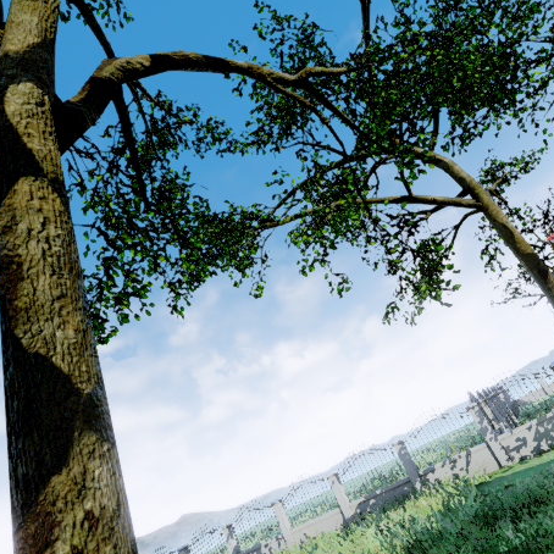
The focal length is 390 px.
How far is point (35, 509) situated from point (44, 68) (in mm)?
5512

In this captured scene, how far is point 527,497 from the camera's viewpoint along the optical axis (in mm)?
7598

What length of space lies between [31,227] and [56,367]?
5.07 feet

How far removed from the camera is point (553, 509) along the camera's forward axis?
6.67 metres

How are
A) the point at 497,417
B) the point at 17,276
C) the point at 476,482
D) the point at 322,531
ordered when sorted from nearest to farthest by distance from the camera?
the point at 17,276
the point at 476,482
the point at 322,531
the point at 497,417

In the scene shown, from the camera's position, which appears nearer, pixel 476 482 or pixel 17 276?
pixel 17 276

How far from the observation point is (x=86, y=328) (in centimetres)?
408

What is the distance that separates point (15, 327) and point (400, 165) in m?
13.6

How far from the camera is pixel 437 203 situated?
927 inches

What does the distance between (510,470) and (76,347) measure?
44.5 feet

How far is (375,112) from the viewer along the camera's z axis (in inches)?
607

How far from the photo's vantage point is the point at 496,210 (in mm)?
22144

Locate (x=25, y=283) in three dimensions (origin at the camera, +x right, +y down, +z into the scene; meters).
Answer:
(-2.40, 0.08, 3.89)

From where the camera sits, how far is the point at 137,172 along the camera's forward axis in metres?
9.63

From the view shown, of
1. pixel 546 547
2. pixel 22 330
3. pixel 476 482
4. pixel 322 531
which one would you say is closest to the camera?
pixel 22 330

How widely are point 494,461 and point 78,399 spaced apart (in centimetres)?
1446

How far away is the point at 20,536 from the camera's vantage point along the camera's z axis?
2.94 meters

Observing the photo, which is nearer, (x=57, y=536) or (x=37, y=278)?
(x=57, y=536)

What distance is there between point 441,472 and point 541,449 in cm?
349

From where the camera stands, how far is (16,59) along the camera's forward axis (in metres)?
5.53

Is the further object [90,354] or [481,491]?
[481,491]

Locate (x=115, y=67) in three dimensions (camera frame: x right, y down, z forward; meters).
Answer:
(-2.72, -3.52, 7.14)

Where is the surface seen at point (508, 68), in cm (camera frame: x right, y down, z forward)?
(772, -685, 1317)
